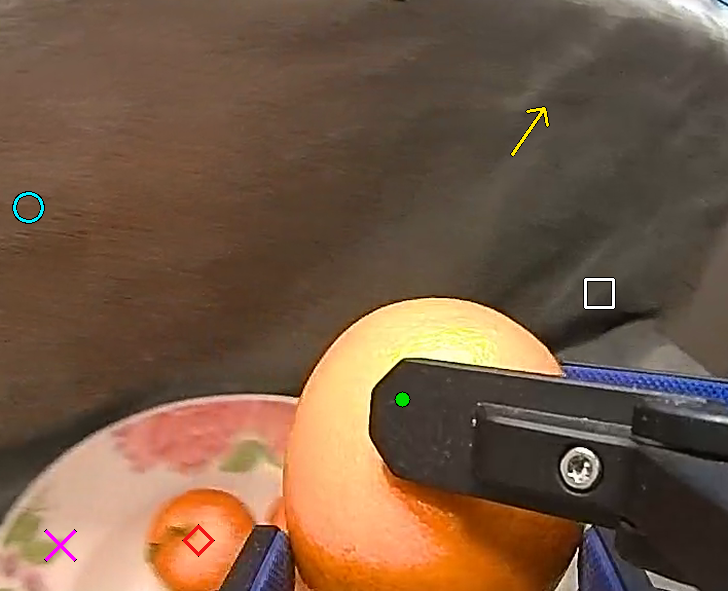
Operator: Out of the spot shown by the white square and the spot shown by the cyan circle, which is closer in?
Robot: the spot shown by the cyan circle
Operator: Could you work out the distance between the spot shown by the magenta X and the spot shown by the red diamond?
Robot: about 4.7 cm
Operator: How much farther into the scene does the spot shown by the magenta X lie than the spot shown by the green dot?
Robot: about 7.6 cm
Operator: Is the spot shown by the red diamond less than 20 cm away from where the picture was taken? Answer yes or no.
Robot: yes
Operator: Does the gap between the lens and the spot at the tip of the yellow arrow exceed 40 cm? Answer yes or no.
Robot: no
